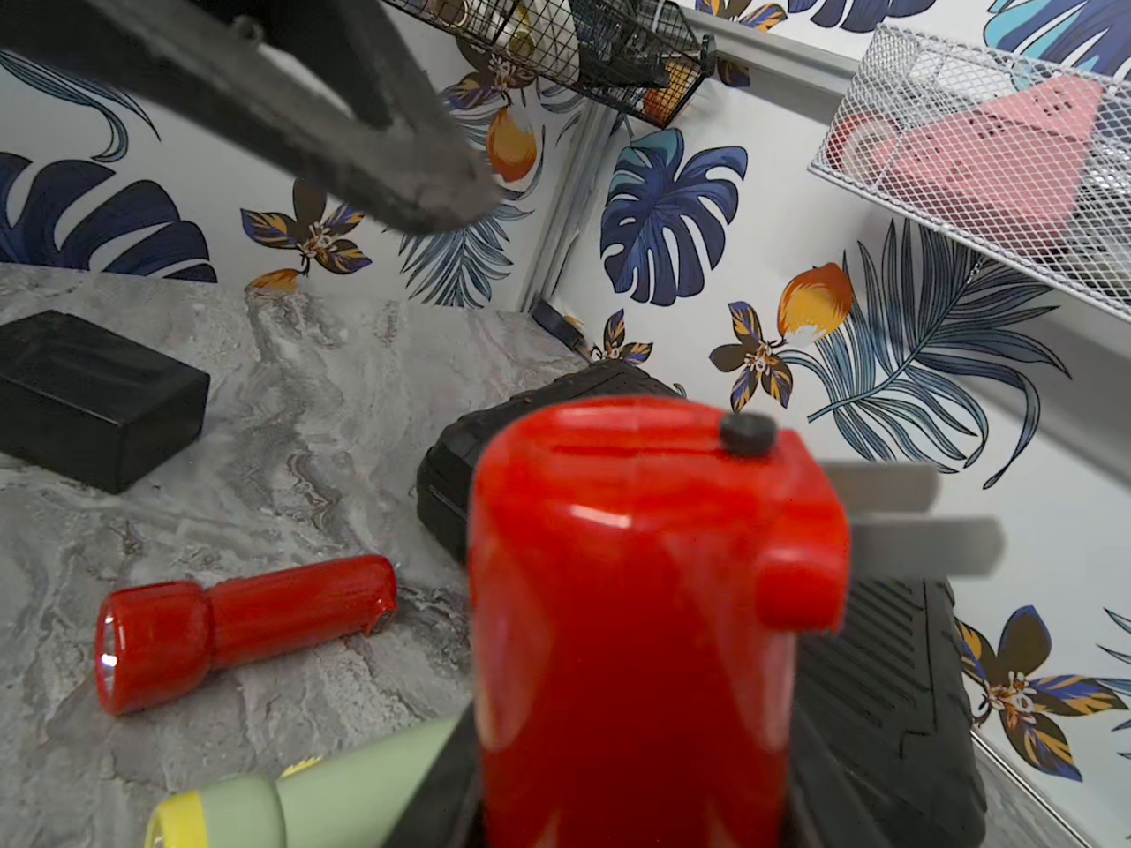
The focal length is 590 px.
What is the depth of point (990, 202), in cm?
38.4
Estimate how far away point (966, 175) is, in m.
0.396
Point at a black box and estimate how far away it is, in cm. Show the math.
Position in the image: (61, 393)
Opposite edges: (35, 464), (90, 323)
Size in pixels = √((90 - 35)² + (464 - 323)²) = 151 px
True size ≈ 8.5 cm
Depth = focal length × true size / size in pixels = 590 × 8.5 / 151 = 33.2 cm
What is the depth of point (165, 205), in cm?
56.3
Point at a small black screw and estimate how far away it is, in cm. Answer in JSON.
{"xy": [745, 432], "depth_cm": 7.5}
